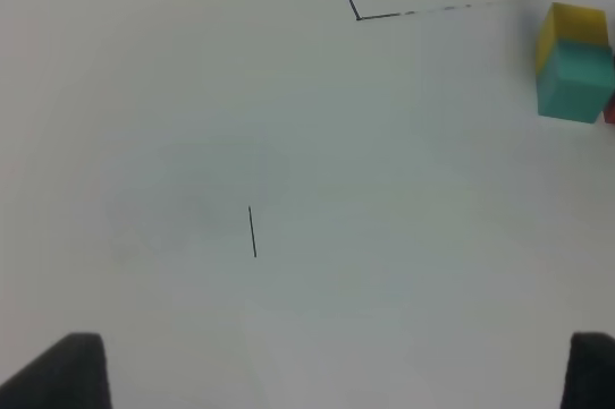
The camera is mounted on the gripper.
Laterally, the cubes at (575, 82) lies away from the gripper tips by 0.167m right.
